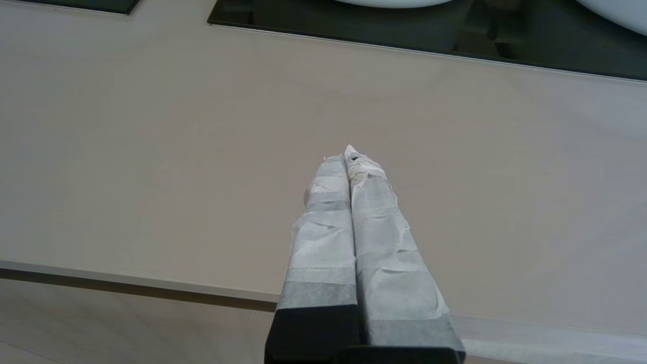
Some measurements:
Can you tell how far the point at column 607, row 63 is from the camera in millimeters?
Around 377 mm
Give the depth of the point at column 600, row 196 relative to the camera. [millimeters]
Around 287 mm
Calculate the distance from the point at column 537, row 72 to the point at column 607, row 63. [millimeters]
Around 84 mm
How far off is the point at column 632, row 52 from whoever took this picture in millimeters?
Around 390 mm
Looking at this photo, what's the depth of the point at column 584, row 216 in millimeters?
Around 276 mm
